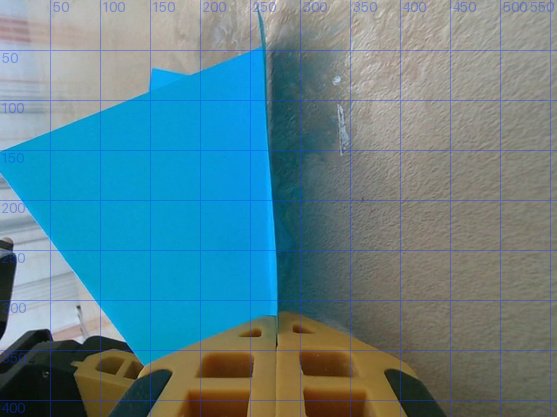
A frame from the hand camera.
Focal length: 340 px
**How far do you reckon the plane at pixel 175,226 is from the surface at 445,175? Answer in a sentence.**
That's roughly 7.7 centimetres.

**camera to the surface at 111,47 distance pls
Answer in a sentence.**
The surface at 111,47 sits about 21.3 centimetres away.

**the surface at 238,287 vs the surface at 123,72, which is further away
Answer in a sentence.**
That would be the surface at 123,72.

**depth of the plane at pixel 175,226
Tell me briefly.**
Depth: 10.7 centimetres.

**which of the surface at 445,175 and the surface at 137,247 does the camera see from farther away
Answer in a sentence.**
The surface at 137,247 is more distant.

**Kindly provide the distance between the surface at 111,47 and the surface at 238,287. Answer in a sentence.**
My estimate is 18.6 centimetres.

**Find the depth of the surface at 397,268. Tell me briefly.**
Somewhere near 8.1 centimetres.

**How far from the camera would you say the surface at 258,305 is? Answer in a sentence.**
I'd estimate 11.0 centimetres.

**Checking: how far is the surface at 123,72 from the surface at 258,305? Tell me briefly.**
Around 17.0 centimetres, point to point.

